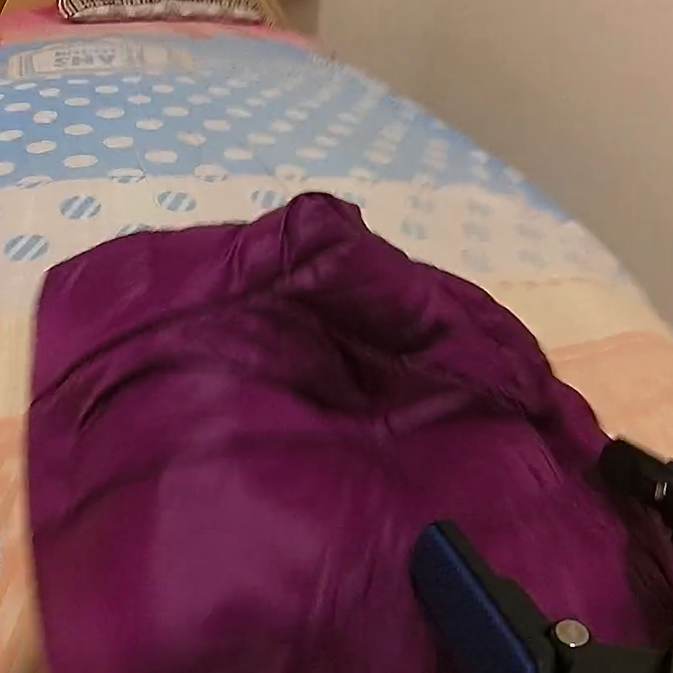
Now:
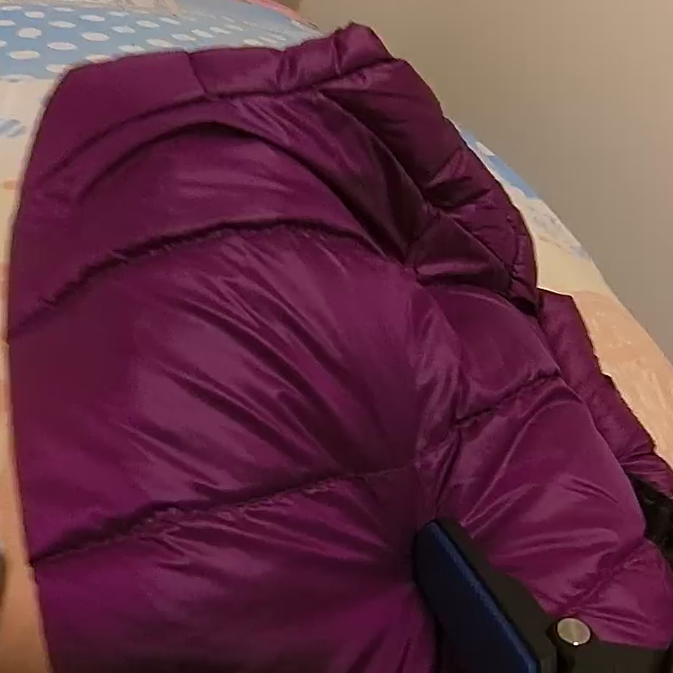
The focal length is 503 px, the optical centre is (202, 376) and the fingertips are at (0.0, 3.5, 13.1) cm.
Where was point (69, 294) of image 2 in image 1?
[71, 521]
